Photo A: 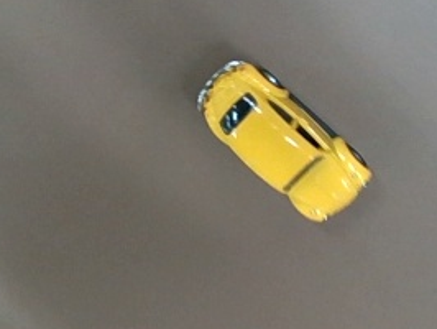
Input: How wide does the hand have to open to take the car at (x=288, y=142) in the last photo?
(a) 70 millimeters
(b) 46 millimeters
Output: b
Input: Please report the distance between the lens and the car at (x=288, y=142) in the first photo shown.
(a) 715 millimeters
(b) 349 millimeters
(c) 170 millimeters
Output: b
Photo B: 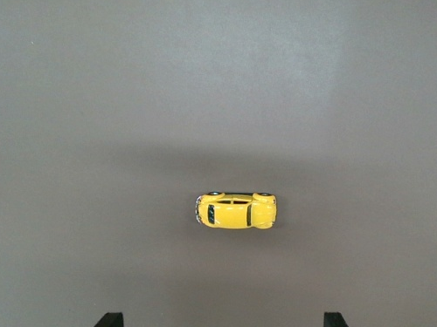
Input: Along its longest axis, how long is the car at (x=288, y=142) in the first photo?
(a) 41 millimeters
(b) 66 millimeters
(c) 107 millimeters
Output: c
